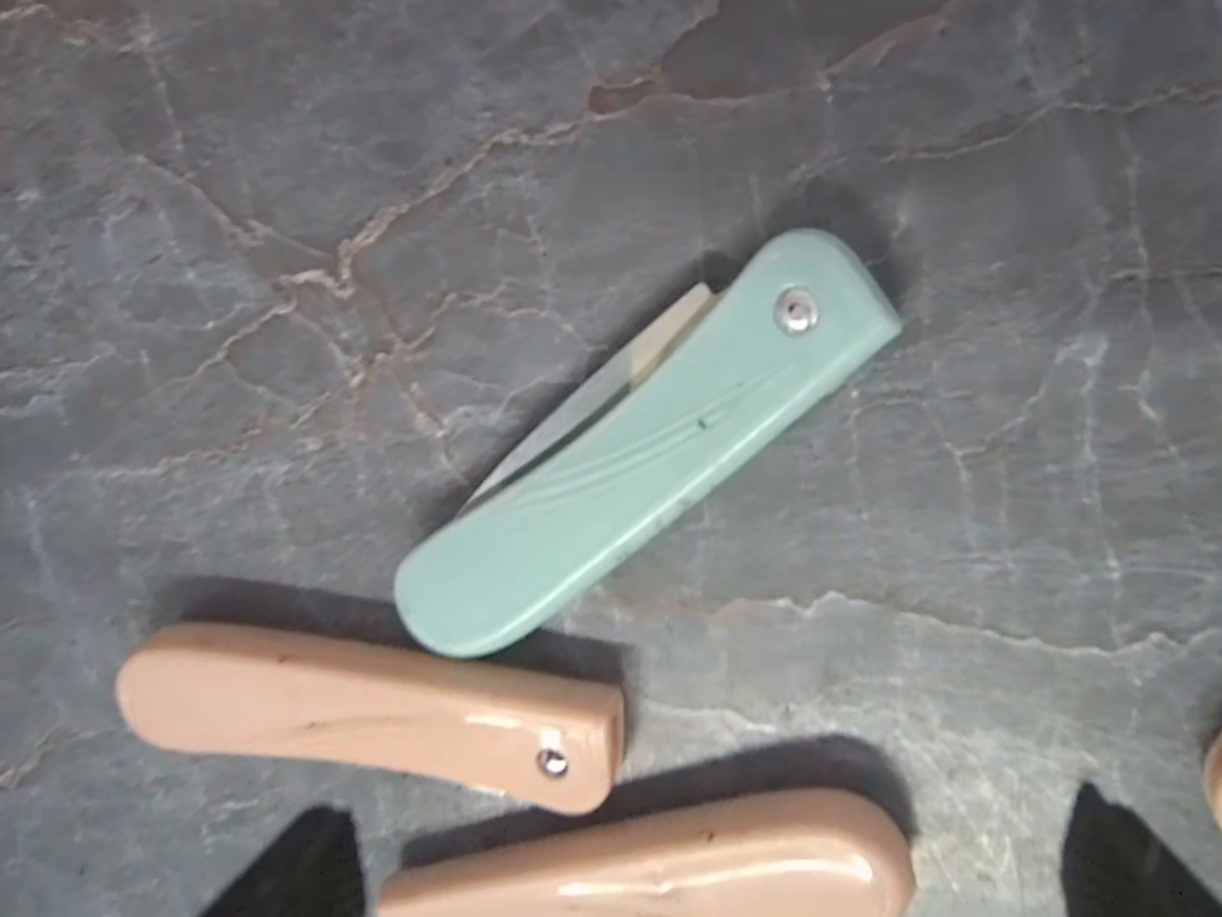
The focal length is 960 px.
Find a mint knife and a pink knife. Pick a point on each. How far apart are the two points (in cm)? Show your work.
Mint knife: at (644, 442), depth ≈ 15.1 cm
Pink knife: at (374, 712), depth ≈ 16.8 cm
Gap in the image plane ≈ 6.7 cm
Depth gap = 16.8 - 15.1 = 1.7 cm
Total distance = √(gap in the image plane² + depth gap²) = √(6.7² + 1.7²) = 6.9 cm
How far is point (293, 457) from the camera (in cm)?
17.5
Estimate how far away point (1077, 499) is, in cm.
14.5
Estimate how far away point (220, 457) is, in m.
0.179
